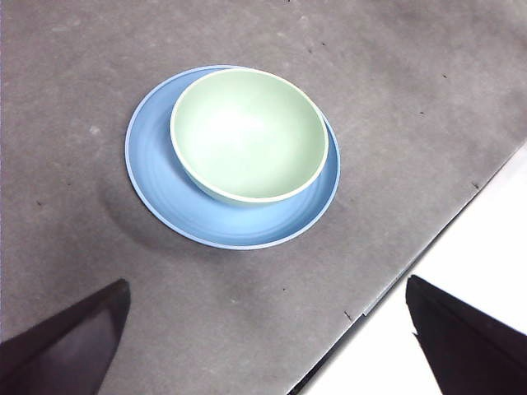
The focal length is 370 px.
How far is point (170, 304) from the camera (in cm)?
30.3
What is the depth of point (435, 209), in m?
0.394
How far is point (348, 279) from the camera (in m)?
0.341
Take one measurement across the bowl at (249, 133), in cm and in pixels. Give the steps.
Physical span ≈ 14.2 cm
Edges: (170, 136), (327, 136)
Span in the image = 327 − 170 = 157 px
